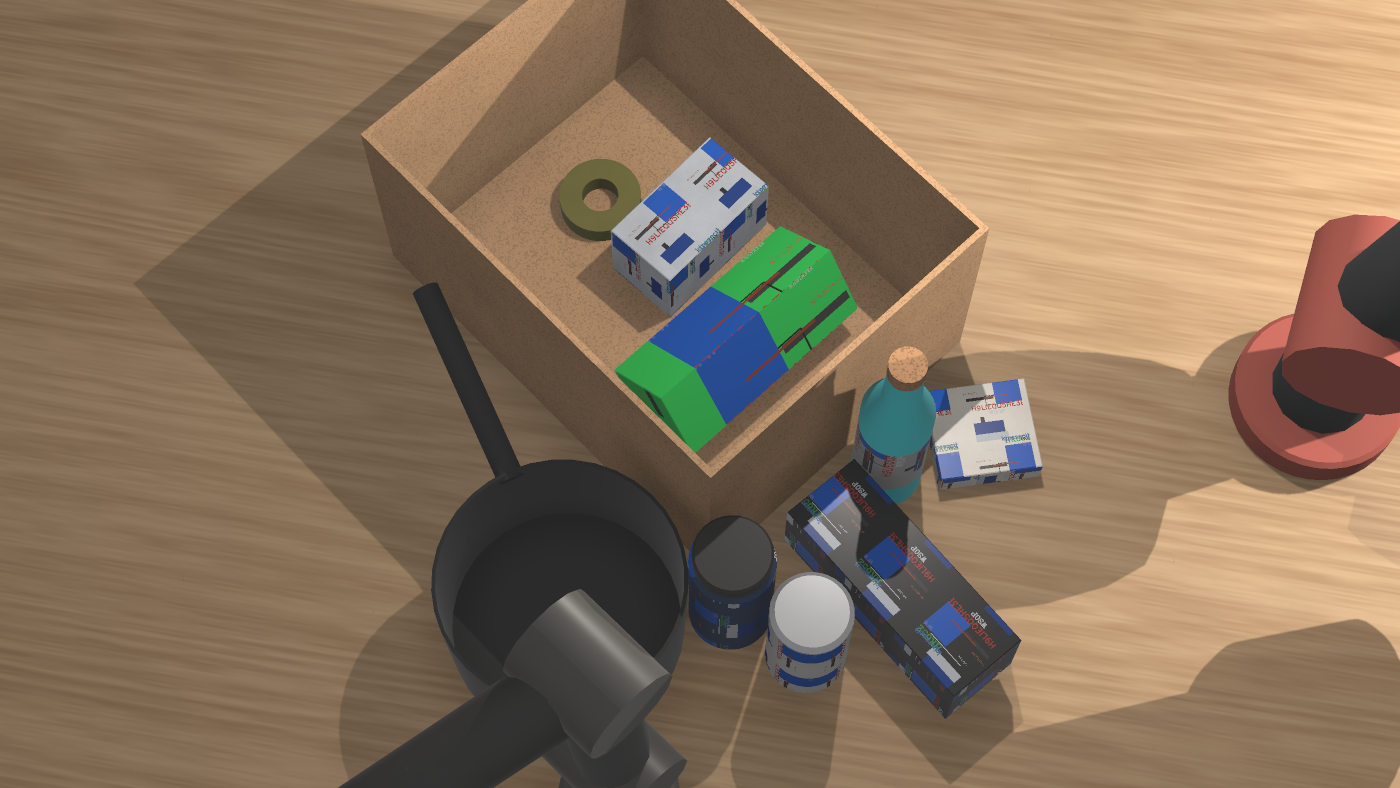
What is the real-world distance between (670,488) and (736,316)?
0.552 ft

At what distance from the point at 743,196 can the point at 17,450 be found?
0.65 meters

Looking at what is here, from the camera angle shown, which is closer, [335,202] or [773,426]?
[773,426]

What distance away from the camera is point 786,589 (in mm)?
1821

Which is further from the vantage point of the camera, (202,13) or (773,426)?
(202,13)

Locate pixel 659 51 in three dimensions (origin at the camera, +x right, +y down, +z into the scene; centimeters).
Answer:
(-3.6, -30.5, 209.9)

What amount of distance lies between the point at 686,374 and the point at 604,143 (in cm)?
29.0

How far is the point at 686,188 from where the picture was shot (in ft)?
6.57

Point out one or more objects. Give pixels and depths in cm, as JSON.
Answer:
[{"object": "box", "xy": [901, 588], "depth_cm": 187.7}]

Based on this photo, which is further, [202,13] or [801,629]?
[202,13]

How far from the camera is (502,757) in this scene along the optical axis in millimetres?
1482

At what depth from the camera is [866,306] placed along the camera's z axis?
6.706 ft

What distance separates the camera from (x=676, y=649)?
6.146 ft

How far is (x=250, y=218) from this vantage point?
2.08m

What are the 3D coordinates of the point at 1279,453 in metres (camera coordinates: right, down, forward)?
(0.482, 0.050, 1.962)

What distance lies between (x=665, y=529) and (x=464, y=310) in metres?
0.28

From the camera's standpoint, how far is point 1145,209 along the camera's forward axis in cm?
208.4

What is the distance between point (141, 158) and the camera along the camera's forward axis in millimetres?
2101
